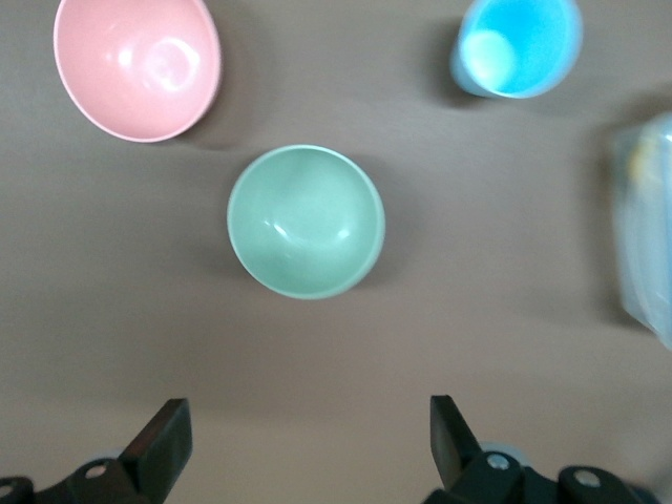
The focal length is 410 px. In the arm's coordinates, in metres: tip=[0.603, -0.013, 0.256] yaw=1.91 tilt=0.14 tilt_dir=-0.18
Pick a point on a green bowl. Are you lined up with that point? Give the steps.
Green bowl: at (307, 214)
Going straight down, the gripper lands at: (342, 255)
Error right in the image ~ -0.036 m
Error up in the image ~ 0.038 m
Image right, in the arm's axes = (cos(yaw), sin(yaw)) = (cos(1.91), sin(1.91)) = (-0.333, 0.943)
Image up, in the arm's axes = (-sin(yaw), cos(yaw)) = (-0.943, -0.333)
Move = error right * image right + error up * image up = -0.036 * (-0.333, 0.943) + 0.038 * (-0.943, -0.333) = (-0.024, -0.047) m
Goal = tip + move = (0.603, -0.013) + (-0.024, -0.047) = (0.579, -0.060) m
Length of the move = sqrt((-0.024)**2 + (-0.047)**2) = 0.053 m
Lined up (within 0.02 m)? 0.053 >= 0.02, so no
